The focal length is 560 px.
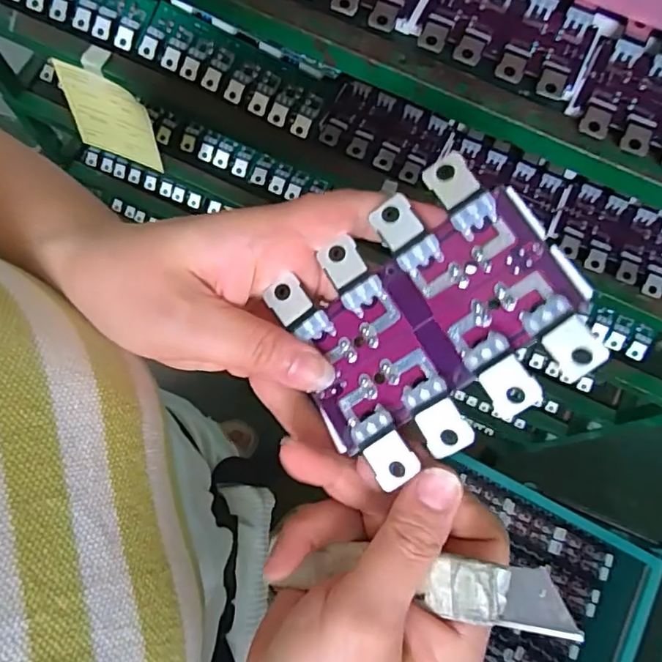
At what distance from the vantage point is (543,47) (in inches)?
13.68

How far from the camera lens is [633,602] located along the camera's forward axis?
106.2 cm

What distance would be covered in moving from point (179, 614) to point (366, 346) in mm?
123

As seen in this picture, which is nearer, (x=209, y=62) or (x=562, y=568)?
(x=209, y=62)

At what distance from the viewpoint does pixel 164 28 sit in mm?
503

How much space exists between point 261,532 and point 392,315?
27.8 centimetres

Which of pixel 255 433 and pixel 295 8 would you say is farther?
pixel 255 433

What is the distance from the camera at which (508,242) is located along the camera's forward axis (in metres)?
0.20

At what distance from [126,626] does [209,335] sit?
0.10m

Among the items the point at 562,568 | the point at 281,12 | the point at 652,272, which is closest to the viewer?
the point at 281,12

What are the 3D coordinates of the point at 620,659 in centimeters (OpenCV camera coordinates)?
(53.4, 60.5, 103.2)

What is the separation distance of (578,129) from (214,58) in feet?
1.06

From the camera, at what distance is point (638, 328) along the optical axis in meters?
0.59

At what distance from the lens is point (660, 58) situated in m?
0.34

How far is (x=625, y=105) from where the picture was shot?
337 mm

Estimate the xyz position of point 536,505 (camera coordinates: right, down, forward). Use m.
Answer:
(0.407, 0.346, 1.111)

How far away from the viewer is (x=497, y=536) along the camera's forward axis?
20.4 cm

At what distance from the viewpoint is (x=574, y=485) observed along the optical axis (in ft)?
4.94

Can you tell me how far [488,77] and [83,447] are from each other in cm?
30.1

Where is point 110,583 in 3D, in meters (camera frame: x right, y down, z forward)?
(-0.076, 0.087, 0.193)

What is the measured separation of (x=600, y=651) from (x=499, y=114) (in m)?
1.07

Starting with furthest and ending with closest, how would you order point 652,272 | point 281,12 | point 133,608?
point 652,272
point 281,12
point 133,608

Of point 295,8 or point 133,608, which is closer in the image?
point 133,608
